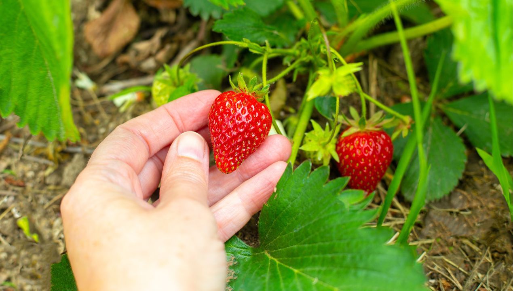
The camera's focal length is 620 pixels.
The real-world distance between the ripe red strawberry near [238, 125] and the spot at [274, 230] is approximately 1.7 inches.
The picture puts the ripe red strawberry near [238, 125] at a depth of 9.5 inches.
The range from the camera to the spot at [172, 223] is 8.2 inches.
